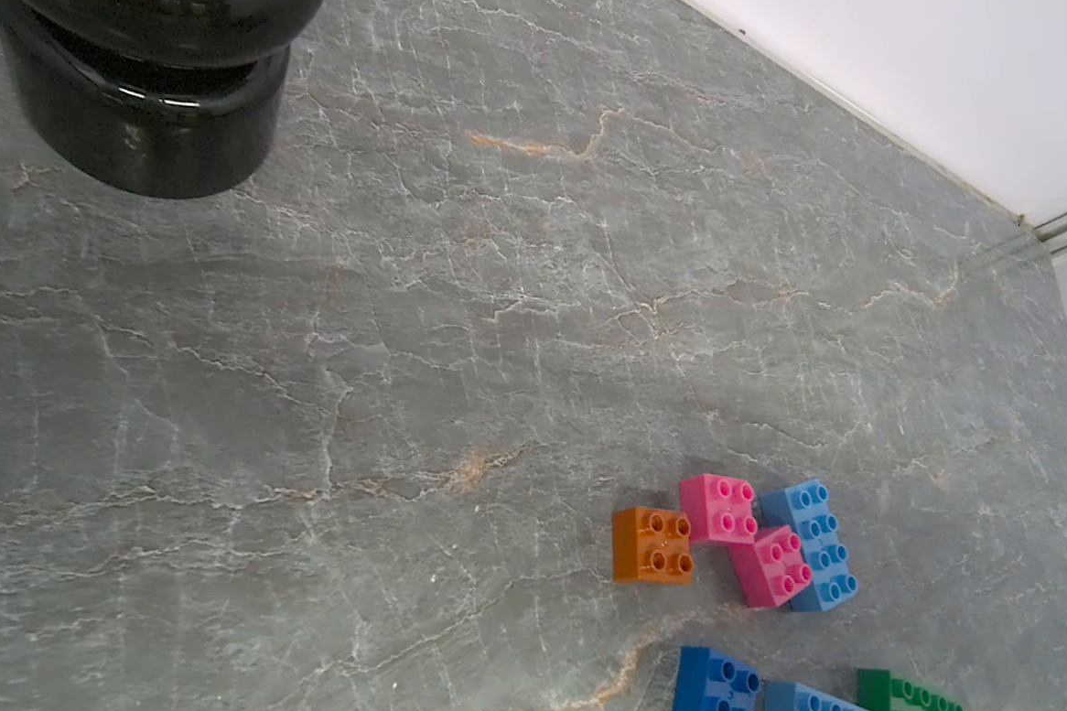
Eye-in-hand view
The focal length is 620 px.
To set a cup down as far from the pink brick seen at column 712, row 496 as possible, which side of the image should it go on, right or left?
Answer: left
If the camera had to face the pink brick seen at column 712, row 496 squarely, which way would it rotate, left or right?
Answer: right
